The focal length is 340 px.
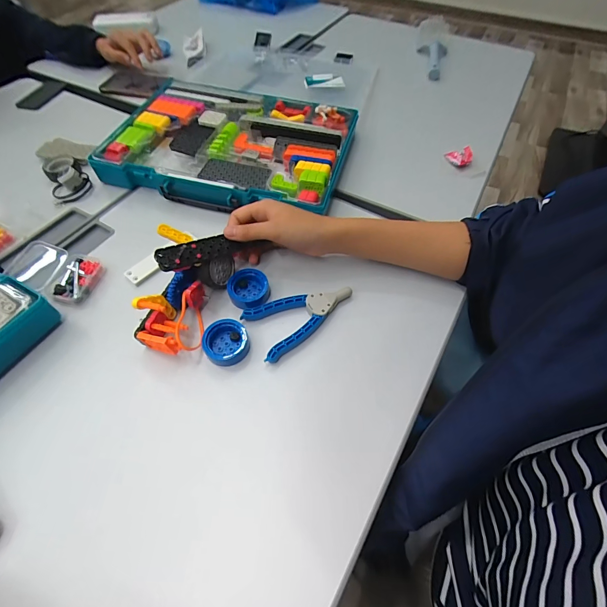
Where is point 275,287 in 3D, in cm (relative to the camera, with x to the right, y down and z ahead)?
(-3.5, -2.0, 42.7)

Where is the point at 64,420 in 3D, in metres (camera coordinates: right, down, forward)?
(-0.234, 0.115, 0.331)

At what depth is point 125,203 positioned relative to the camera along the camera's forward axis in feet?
1.605

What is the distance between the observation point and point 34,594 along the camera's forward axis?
267 millimetres

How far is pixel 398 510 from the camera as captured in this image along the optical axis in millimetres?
321

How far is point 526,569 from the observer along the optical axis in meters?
0.213

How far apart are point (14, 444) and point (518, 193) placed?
1.801 metres

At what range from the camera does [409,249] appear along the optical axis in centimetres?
40.4

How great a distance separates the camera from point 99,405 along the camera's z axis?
340 millimetres

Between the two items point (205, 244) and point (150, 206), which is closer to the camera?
point (205, 244)

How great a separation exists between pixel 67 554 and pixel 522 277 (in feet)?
1.552

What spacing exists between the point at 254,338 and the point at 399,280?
0.644 ft

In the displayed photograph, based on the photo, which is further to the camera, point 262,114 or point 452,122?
point 452,122

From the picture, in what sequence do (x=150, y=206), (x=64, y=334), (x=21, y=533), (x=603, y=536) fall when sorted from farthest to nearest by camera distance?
(x=150, y=206) → (x=64, y=334) → (x=21, y=533) → (x=603, y=536)

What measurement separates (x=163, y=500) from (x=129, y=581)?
0.061m

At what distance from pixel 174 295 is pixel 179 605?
28.0cm

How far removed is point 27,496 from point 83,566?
7.9 centimetres

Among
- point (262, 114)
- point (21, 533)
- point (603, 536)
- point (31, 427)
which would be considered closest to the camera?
point (603, 536)

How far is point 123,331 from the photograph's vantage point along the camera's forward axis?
0.390 m

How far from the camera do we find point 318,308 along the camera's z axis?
388 mm

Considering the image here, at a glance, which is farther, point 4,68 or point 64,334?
point 4,68

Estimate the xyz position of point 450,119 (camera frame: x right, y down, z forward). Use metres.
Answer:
(0.381, -0.479, 0.876)

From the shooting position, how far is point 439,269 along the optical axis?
415 millimetres
